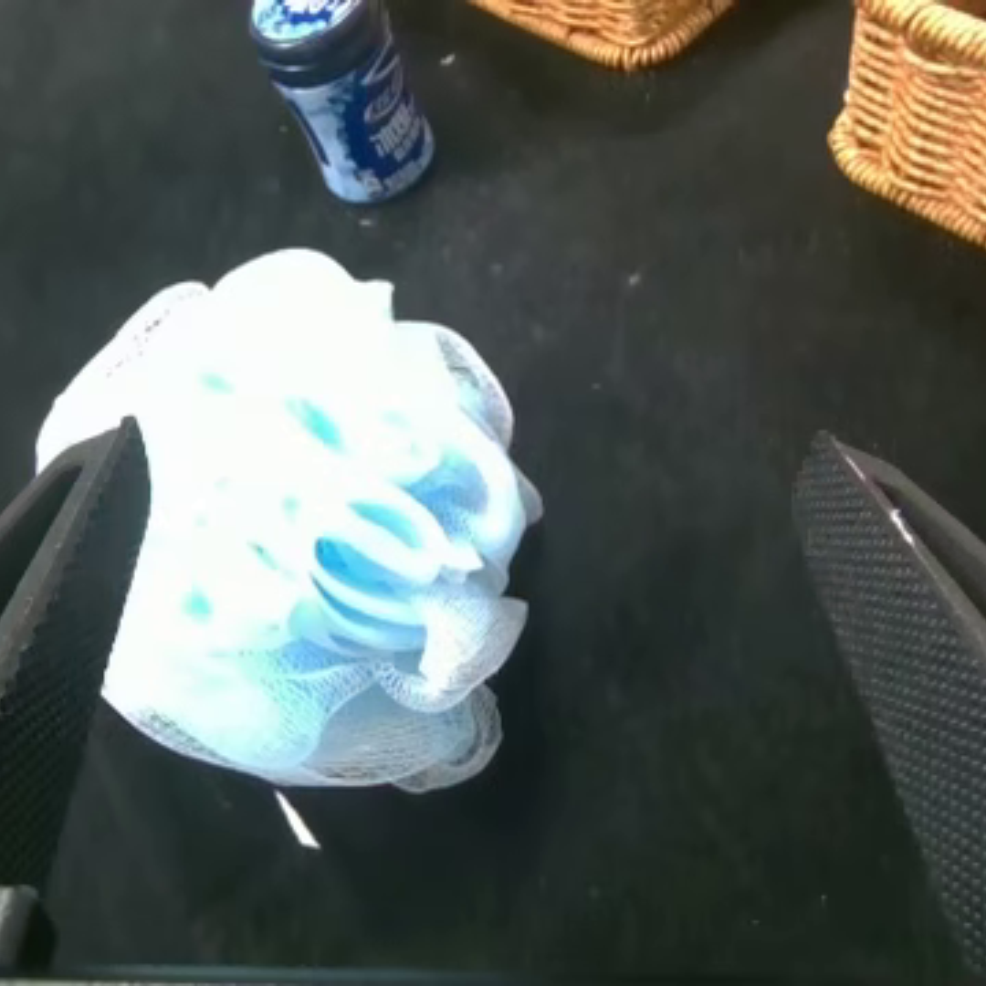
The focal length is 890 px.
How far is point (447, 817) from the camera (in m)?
0.25
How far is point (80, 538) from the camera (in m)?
0.11
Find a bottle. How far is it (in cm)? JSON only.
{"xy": [346, 108], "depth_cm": 32.9}
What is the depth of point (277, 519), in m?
0.20
